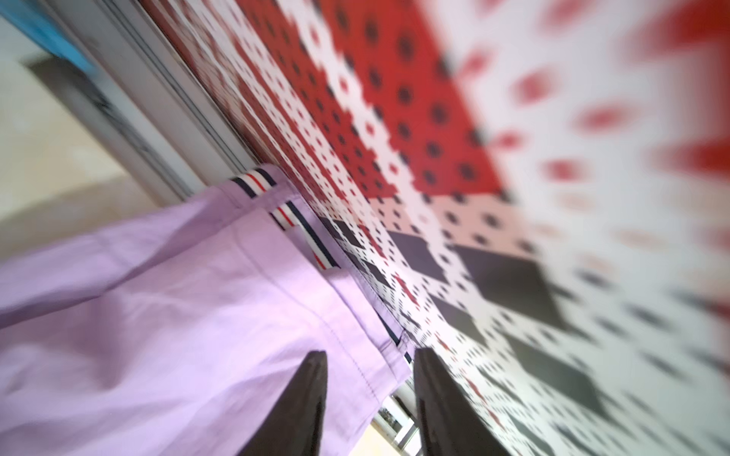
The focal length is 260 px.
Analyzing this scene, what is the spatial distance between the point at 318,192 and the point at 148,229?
9.5 cm

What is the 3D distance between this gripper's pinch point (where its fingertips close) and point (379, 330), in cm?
10.0

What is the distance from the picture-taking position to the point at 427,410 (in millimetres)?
81

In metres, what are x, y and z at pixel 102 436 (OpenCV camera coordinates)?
(-0.120, 0.090, 0.116)

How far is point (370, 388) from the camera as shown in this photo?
7.69 inches

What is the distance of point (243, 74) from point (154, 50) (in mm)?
140

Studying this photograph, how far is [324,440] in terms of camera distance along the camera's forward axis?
0.183 m

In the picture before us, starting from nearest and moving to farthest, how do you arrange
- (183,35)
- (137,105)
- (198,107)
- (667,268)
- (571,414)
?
1. (667,268)
2. (571,414)
3. (183,35)
4. (137,105)
5. (198,107)

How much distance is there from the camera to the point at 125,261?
13.5cm

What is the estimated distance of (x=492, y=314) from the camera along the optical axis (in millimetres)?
72

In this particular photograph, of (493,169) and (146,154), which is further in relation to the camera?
(146,154)

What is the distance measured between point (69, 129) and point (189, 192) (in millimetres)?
62

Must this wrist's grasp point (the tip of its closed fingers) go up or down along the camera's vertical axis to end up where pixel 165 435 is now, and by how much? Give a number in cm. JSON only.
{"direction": "down", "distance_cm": 5.2}

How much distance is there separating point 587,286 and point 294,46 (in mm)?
77

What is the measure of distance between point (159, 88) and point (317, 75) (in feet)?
0.635

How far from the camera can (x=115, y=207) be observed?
0.149 m

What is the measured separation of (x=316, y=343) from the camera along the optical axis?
0.552ft

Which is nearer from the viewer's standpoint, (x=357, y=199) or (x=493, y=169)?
(x=493, y=169)

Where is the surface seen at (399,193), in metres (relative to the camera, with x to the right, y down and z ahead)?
(0.009, -0.008, 0.070)

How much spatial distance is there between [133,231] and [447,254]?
161mm

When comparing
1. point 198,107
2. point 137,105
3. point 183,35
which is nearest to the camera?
point 183,35

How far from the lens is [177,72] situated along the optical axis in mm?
193

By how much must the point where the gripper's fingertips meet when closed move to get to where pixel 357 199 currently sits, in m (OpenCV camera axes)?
(-0.004, -0.060, 0.003)

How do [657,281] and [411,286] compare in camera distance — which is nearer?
[657,281]

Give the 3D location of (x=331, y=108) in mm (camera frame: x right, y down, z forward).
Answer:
(-9, -30, 70)

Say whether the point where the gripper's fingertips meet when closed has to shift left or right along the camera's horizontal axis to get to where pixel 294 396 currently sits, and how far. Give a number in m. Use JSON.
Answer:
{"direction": "left", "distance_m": 0.020}

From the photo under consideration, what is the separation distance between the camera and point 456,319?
0.098 metres
